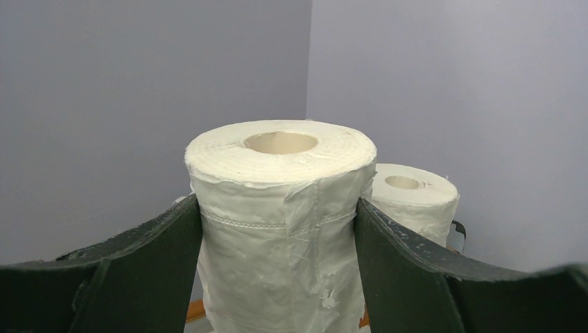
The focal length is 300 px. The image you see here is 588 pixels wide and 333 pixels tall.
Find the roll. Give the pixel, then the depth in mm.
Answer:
[281, 222], 122 mm

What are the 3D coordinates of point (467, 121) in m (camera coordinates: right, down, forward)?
(0.347, -0.094, 0.591)

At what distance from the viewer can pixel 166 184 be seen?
1.667ft

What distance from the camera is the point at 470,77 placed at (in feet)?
1.87

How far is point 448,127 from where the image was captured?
614 mm

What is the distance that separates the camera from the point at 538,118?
1.729 feet

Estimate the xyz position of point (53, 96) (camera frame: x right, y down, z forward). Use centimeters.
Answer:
(-29.6, -8.8, 36.5)

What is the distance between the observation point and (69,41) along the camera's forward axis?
369 mm

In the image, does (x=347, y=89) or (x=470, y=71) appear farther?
(x=347, y=89)

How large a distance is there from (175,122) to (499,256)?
27.20 inches

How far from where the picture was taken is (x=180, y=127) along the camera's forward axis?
0.51m

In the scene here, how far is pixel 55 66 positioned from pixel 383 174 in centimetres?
41.9

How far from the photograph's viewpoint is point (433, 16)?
58.0 cm

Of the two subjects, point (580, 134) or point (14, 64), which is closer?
point (14, 64)

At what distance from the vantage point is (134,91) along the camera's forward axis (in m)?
0.44

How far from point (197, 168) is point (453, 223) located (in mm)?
631

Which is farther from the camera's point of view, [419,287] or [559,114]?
[559,114]

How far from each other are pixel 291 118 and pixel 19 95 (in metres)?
0.52
